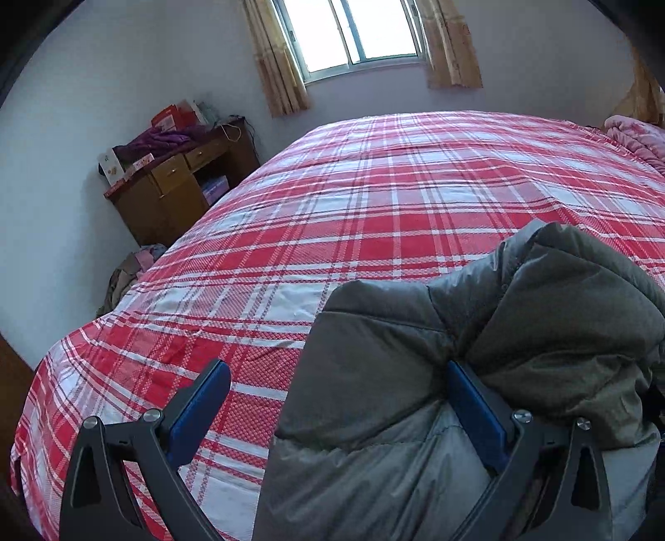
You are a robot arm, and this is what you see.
So how far away from us is the spot at pixel (265, 337) in this picture, in centimetres? Return JSON. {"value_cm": 18.2}
Tell me the distance from the camera to the spot at pixel (242, 172). Use centimetres. Return JSON. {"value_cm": 173.8}
What distance separates the spot at pixel (183, 189) from the camera, in centimetres? Return JSON. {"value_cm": 119.6}
Looking at this photo, what's the depth of the spot at pixel (207, 200), in centimetres? Return JSON. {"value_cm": 141.4}
Estimate the true distance between the spot at pixel (362, 294) and the spot at pixel (428, 252). Use centimetres. Return JSON. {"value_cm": 12.2}
I want to know how far the spot at pixel (265, 337) is from the spot at pixel (242, 172). Use centimetres. Return JSON. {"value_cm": 192.3}
is the spot at pixel (428, 252) behind the spot at pixel (362, 294) depth-wise
Return JSON. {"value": true}
